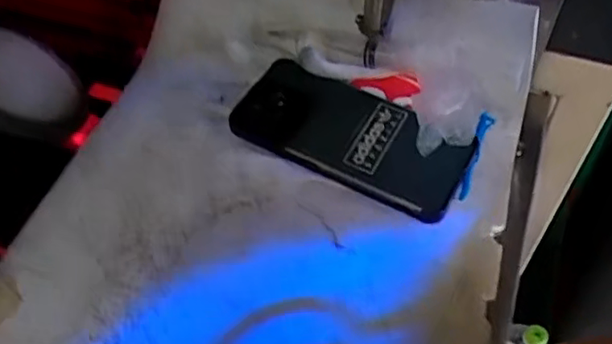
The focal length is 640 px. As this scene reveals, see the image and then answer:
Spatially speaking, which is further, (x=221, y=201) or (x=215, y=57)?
(x=215, y=57)

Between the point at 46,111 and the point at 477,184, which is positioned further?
the point at 46,111

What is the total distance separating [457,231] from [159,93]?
23.3cm

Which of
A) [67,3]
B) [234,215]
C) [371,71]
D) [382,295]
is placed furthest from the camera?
[67,3]

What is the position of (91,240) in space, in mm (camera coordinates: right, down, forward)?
(-134, 43, 399)

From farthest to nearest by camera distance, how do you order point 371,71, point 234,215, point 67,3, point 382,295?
1. point 67,3
2. point 371,71
3. point 234,215
4. point 382,295

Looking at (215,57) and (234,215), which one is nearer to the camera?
(234,215)

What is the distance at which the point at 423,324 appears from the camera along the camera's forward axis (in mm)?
374

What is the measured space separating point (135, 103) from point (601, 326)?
758 mm

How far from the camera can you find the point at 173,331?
372 millimetres

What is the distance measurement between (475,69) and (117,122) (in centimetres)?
25.3

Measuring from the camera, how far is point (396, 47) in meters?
0.465

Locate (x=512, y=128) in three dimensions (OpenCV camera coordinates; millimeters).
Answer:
(151, -32, 467)

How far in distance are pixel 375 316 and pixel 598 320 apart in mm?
665

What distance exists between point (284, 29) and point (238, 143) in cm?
11.1

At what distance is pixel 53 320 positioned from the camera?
1.215ft

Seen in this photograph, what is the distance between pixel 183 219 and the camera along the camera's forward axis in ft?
1.361

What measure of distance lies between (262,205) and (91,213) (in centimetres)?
11.0

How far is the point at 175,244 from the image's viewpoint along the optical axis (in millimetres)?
407

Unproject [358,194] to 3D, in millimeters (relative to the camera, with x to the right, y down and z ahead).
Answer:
(36, 15, 430)

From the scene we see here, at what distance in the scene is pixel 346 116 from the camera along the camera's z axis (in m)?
0.464

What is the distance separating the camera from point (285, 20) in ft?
1.643

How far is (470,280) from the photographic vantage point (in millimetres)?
398
